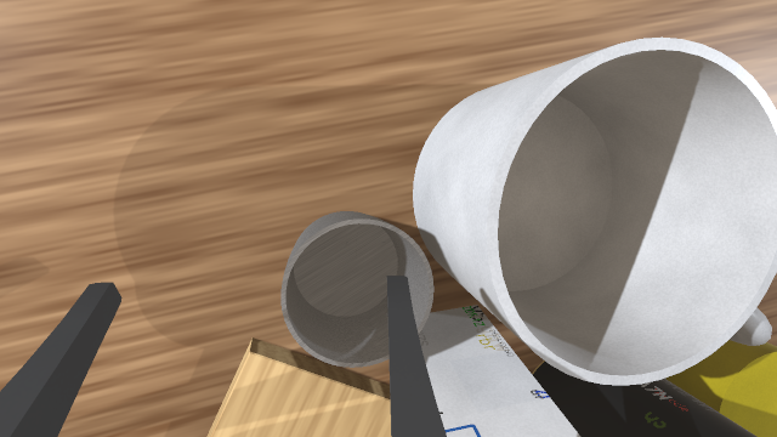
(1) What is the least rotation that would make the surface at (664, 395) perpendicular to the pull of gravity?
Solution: 90 deg
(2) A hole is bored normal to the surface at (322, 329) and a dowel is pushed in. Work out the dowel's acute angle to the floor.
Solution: 5 deg
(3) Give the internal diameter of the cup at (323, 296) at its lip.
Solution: 1.9 inches
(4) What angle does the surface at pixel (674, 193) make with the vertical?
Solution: 1 deg
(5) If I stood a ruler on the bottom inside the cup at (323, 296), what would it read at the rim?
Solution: 1.4 inches
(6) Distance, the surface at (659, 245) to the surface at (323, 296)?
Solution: 5.1 inches
